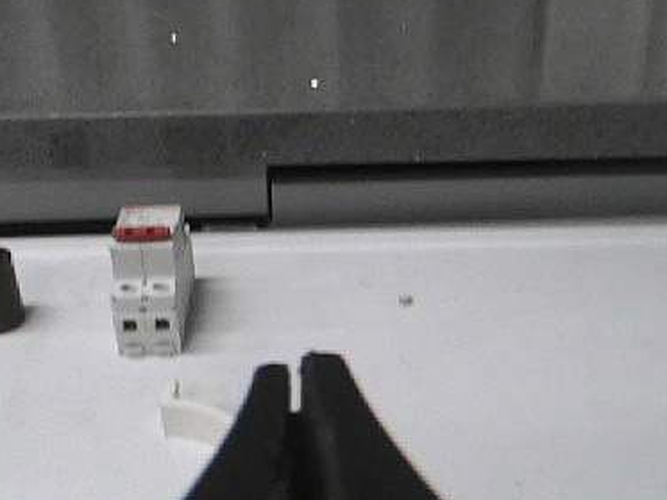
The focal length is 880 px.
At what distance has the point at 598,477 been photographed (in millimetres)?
421

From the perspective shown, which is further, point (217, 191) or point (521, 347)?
point (217, 191)

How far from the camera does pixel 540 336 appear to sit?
0.510 metres

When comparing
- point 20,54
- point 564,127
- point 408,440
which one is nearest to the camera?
point 408,440

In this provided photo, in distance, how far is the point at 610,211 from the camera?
2.030ft

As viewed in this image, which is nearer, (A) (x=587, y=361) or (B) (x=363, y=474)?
(B) (x=363, y=474)

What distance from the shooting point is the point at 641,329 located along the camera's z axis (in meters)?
0.516

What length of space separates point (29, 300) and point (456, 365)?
264 millimetres

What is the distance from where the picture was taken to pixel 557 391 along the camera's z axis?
0.471 m

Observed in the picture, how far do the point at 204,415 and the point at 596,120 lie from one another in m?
0.309

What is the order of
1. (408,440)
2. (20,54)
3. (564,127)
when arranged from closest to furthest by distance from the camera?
(408,440), (564,127), (20,54)

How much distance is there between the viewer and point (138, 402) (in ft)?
1.528

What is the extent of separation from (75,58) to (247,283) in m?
0.237

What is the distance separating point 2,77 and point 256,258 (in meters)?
0.230

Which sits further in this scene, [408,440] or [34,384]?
[34,384]

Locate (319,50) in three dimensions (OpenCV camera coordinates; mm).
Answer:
(-11, -151, 659)

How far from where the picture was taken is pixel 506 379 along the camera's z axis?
0.479 m

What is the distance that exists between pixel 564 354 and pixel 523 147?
14.4cm

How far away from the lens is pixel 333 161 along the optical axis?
0.572 metres

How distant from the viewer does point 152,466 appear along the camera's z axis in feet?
1.400

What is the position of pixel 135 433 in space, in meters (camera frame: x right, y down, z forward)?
(-0.100, 0.092, 0.447)

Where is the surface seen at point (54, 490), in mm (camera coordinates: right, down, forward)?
(-130, 111, 415)

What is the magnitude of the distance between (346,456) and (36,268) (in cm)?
52.4
